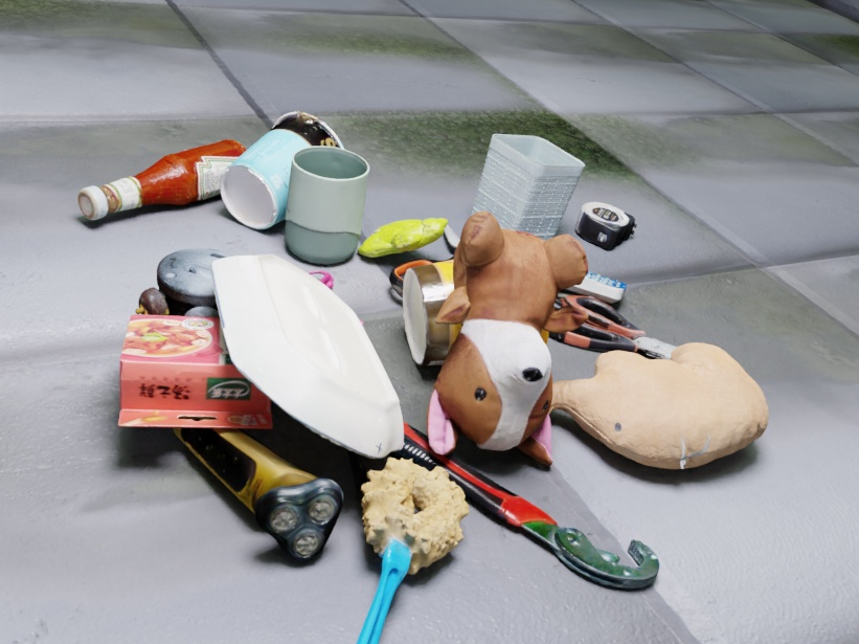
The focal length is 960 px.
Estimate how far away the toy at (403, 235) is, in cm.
105.2
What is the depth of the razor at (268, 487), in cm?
70.9
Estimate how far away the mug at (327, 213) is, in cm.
104.0
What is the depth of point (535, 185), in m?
1.103
